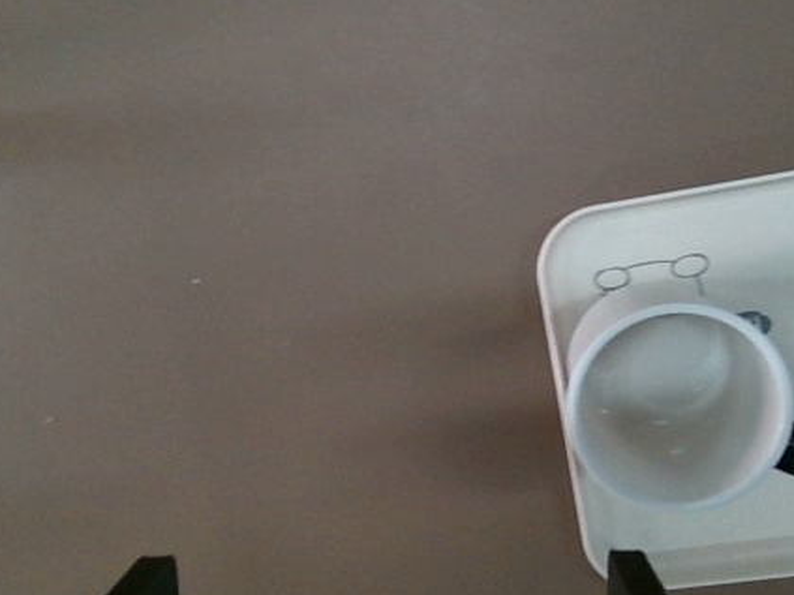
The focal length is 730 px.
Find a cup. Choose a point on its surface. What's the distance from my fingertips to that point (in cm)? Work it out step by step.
Where the fingertips would meet: pixel (397, 568), depth ~ 16.4 cm
Cup: pixel (682, 406), depth ~ 39.5 cm
Ahead = object depth - fingertip depth = 39.5 - 16.4 = 23.1 cm
Right of the fingertips ~ 14.0 cm
Down from the fingertips ~ -0.1 cm
Total distance = sqrt(ahead**2 + right**2 + down**2) = sqrt(23.1**2 + 14.0**2 + (-0.1)**2) = 27.0 cm
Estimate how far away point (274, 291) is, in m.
0.413
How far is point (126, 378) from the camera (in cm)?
43.2
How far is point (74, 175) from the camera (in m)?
0.415
